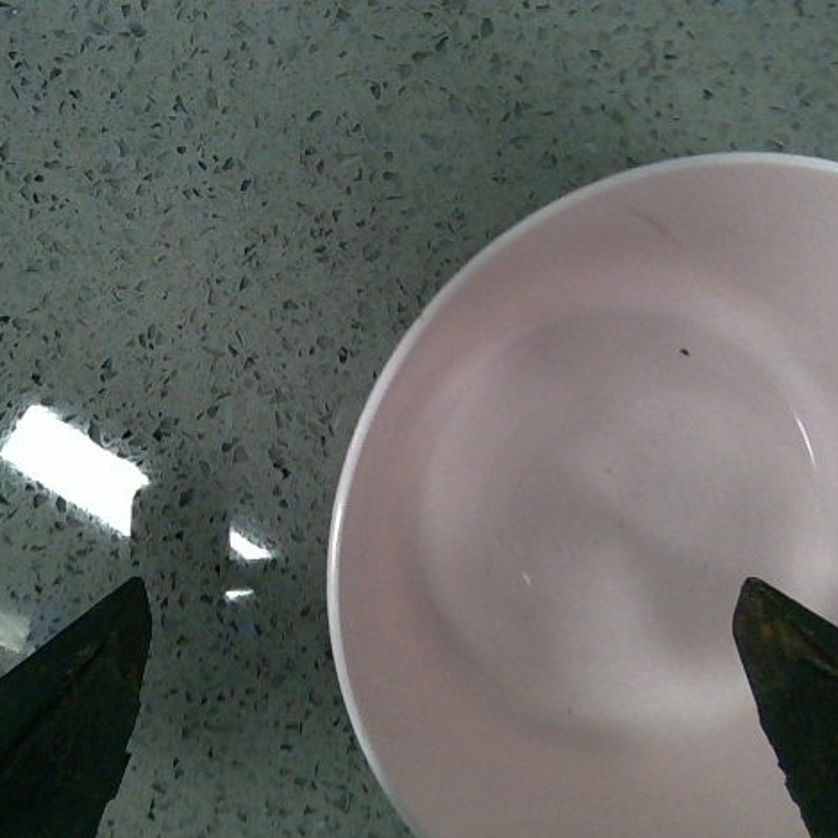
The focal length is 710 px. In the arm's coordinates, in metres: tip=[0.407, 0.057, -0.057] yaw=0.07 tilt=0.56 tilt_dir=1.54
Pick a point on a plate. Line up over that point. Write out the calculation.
Plate: at (667, 397)
Going straight down, the gripper lands at: (399, 565)
Gap right in the picture ≈ 0.051 m
Gap up in the picture ≈ 0.031 m
Picture right, in the arm's axes = (cos(yaw), sin(yaw)) = (cos(0.07), sin(0.07)) = (0.998, 0.070)
Picture up, in the arm's axes = (-sin(yaw), cos(yaw)) = (-0.070, 0.998)
Move = gap right × picture right + gap up × picture up = 0.051 × (0.998, 0.070) + 0.031 × (-0.070, 0.998) = (0.049, 0.035) m
Goal = tip + move = (0.407, 0.057) + (0.049, 0.035) = (0.456, 0.092) m
Length of the move = √(0.049² + 0.035²) = 0.060 m
Lined up before the move (within 0.02 m)? 0.060 ≥ 0.02, so no
